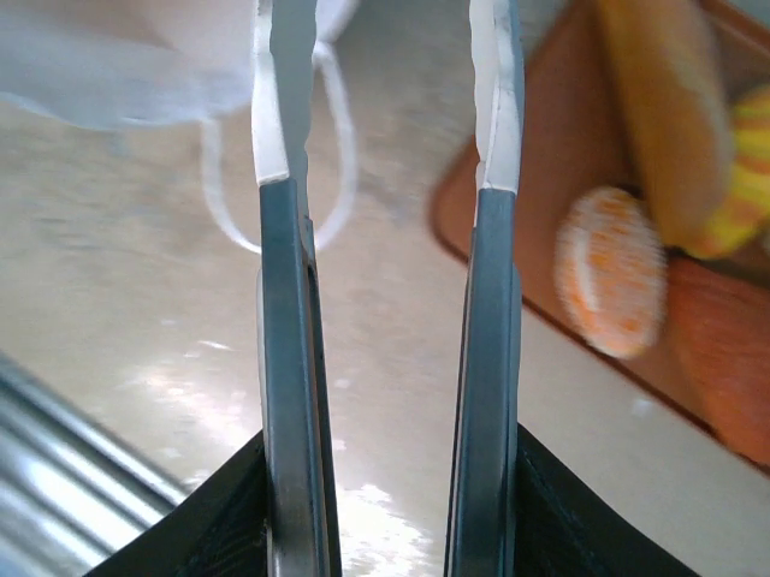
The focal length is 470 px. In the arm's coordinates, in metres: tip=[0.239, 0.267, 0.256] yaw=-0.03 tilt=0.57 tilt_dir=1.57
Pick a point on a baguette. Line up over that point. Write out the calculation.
Baguette: pixel (668, 120)
Where the gripper would land: (400, 359)
Gap right in the image ≈ 0.163 m
Gap up in the image ≈ 0.146 m
Image right, in the arm's axes = (cos(yaw), sin(yaw)) = (cos(-0.03), sin(-0.03)) = (1.000, -0.030)
Image up, in the arm's axes = (-sin(yaw), cos(yaw)) = (0.030, 1.000)
Move = gap right × image right + gap up × image up = 0.163 × (1.000, -0.030) + 0.146 × (0.030, 1.000) = (0.167, 0.141) m
Goal = tip + move = (0.239, 0.267) + (0.167, 0.141) = (0.406, 0.408) m
Distance to move = √(0.167² + 0.141²) = 0.219 m
Lined up already (within 0.02 m)? 0.219 ≥ 0.02, so no
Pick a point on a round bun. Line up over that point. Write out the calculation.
Round bun: pixel (610, 271)
Where the gripper would land: (400, 359)
Gap right in the image ≈ 0.130 m
Gap up in the image ≈ 0.057 m
Image right, in the arm's axes = (cos(yaw), sin(yaw)) = (cos(-0.03), sin(-0.03)) = (1.000, -0.030)
Image up, in the arm's axes = (-sin(yaw), cos(yaw)) = (0.030, 1.000)
Move = gap right × image right + gap up × image up = 0.130 × (1.000, -0.030) + 0.057 × (0.030, 1.000) = (0.132, 0.053) m
Goal = tip + move = (0.239, 0.267) + (0.132, 0.053) = (0.371, 0.320) m
Distance to move = √(0.132² + 0.053²) = 0.142 m
Lined up already (within 0.02 m)? 0.142 ≥ 0.02, so no
